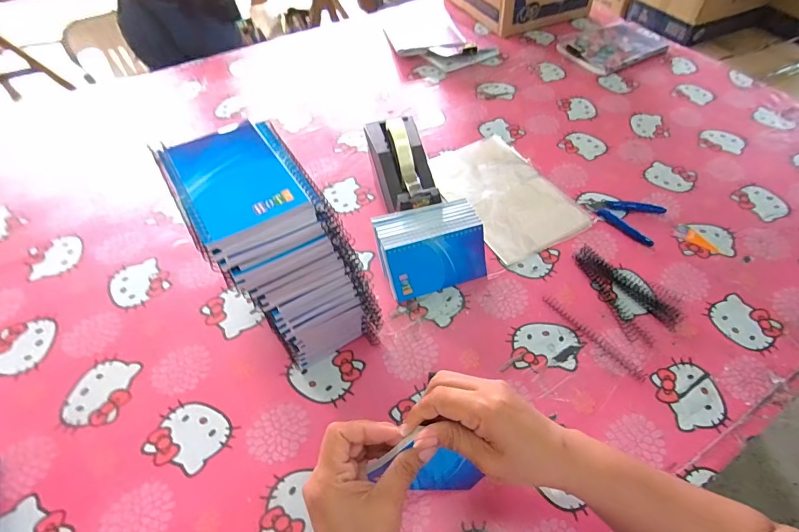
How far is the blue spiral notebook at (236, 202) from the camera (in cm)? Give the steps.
Edge pixels: (209, 134), (260, 244)
True size ≈ 10.0 cm
Size in pixels = sqrt((260 - 209)^2 + (244 - 134)^2) = 121 px
Focal length ≈ 400 px
Distance = focal length * true size / size in pixels = 400 * 10.0 / 121 = 33.1 cm
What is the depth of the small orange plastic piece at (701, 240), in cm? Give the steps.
Edge pixels: (676, 228), (721, 253)
True size ≈ 7.8 cm
Size in pixels = sqrt((721 - 676)^2 + (253 - 228)^2) = 51 px
Distance = focal length * true size / size in pixels = 400 * 7.8 / 51 = 61.2 cm
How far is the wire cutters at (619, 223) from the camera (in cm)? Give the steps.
Edge pixels: (584, 204), (666, 211)
True size ≈ 12.8 cm
Size in pixels = sqrt((666 - 584)^2 + (211 - 204)^2) = 82 px
Distance = focal length * true size / size in pixels = 400 * 12.8 / 82 = 62.4 cm
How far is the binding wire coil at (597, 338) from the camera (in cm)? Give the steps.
Edge pixels: (543, 300), (644, 379)
True size ≈ 16.5 cm
Size in pixels = sqrt((644 - 543)^2 + (379 - 300)^2) = 128 px
Distance = focal length * true size / size in pixels = 400 * 16.5 / 128 = 51.6 cm
